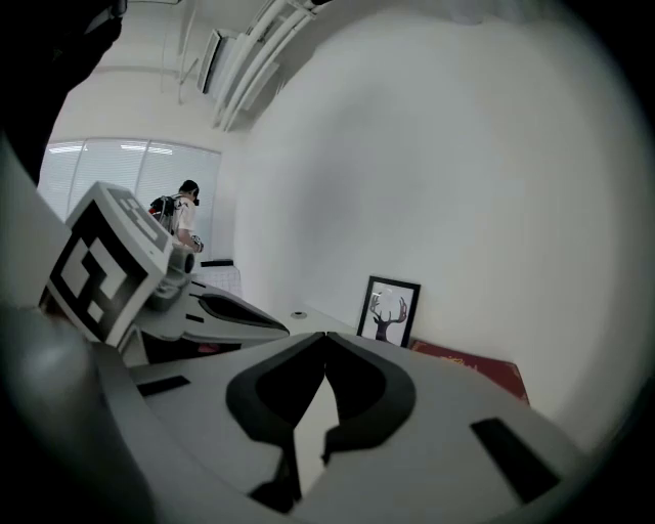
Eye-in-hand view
Operator: Nearer to camera: the spot at pixel (277, 127), or the spot at pixel (236, 202)?
Robot: The spot at pixel (277, 127).
Operator: How far away does the spot at pixel (415, 295) sit from the point where this was shot in mm?
Robot: 361mm.
Operator: Tell me the distance between the spot at pixel (277, 127) and the spot at pixel (318, 203). Answer in mm.
Robot: 976mm.
